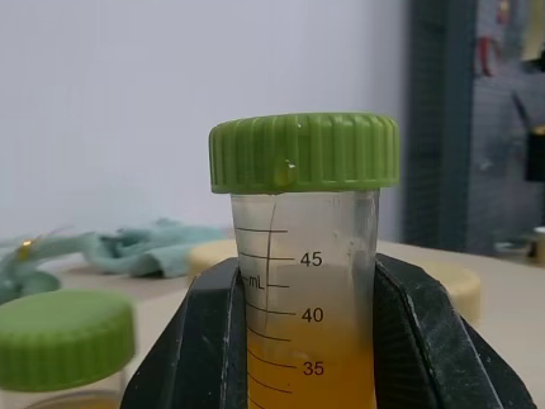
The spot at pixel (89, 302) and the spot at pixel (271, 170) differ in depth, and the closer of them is the spot at pixel (271, 170).
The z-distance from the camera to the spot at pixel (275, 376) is 8.7 cm.
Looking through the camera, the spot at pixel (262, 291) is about 8.7 cm away.
